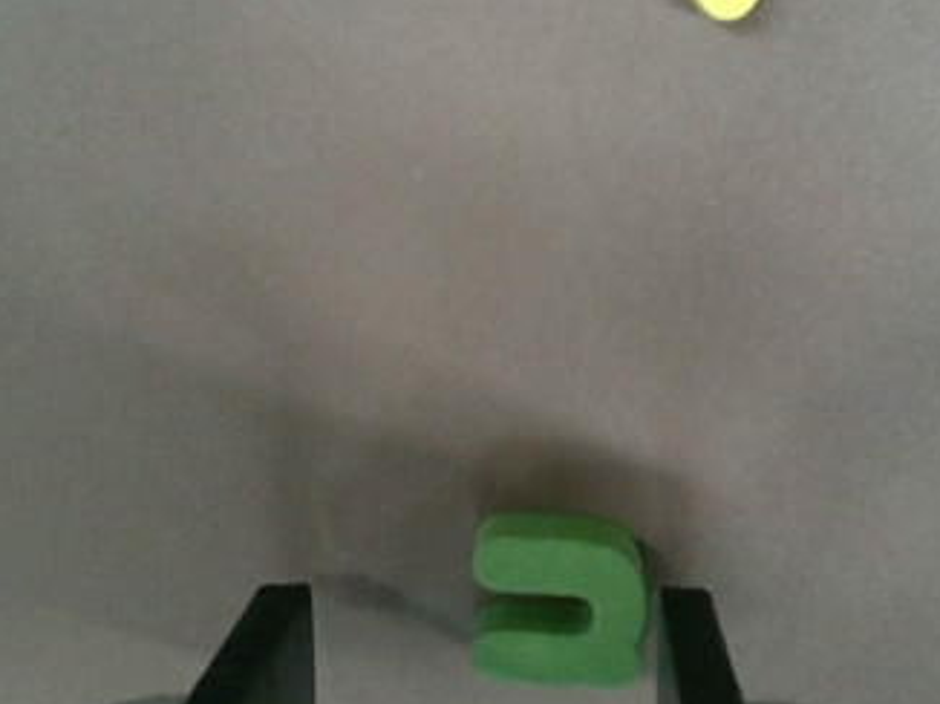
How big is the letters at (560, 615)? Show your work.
True span ≈ 2.4 cm
Edge pixels: (560, 515), (560, 685)
Span in pixels = 685 - 515 = 170 px
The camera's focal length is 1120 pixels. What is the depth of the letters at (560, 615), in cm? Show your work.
Depth = focal length · true span / span in pixels = 1120 · 2.4 / 170 = 15.8 cm
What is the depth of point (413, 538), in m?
0.160
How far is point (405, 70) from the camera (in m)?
0.144
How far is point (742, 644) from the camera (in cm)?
16.3
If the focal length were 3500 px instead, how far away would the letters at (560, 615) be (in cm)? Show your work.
Depth = focal length · true span / span in pixels = 3500 · 2.4 / 170 = 49.4 cm
